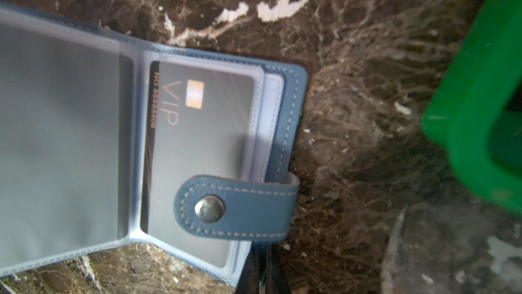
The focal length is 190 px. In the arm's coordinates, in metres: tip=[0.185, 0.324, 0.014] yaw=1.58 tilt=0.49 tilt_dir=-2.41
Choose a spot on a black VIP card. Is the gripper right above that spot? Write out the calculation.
Black VIP card: pixel (202, 149)
Spot straight below the gripper: (261, 255)
Offset right in the picture ≈ -0.025 m
Offset up in the picture ≈ 0.051 m
Picture right, in the arm's axes = (cos(yaw), sin(yaw)) = (cos(1.58), sin(1.58)) = (-0.009, 1.000)
Picture up, in the arm's axes = (-sin(yaw), cos(yaw)) = (-1.000, -0.009)
Move = offset right × picture right + offset up × picture up = -0.025 × (-0.009, 1.000) + 0.051 × (-1.000, -0.009) = (-0.051, -0.025) m
Target = tip + move = (0.185, 0.324) + (-0.051, -0.025) = (0.134, 0.299) m
Distance to move = √((-0.051)² + (-0.025)²) = 0.057 m
Lined up (within 0.02 m)? 0.057 ≥ 0.02, so no
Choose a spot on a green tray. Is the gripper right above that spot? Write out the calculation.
Green tray: pixel (481, 104)
Spot straight below the gripper: (261, 255)
Offset right in the picture ≈ 0.056 m
Offset up in the picture ≈ 0.064 m
Picture right, in the arm's axes = (cos(yaw), sin(yaw)) = (cos(1.58), sin(1.58)) = (-0.009, 1.000)
Picture up, in the arm's axes = (-sin(yaw), cos(yaw)) = (-1.000, -0.009)
Move = offset right × picture right + offset up × picture up = 0.056 × (-0.009, 1.000) + 0.064 × (-1.000, -0.009) = (-0.065, 0.055) m
Target = tip + move = (0.185, 0.324) + (-0.065, 0.055) = (0.120, 0.379) m
Distance to move = √((-0.065)² + 0.055²) = 0.085 m
Lined up (within 0.02 m)? 0.085 ≥ 0.02, so no
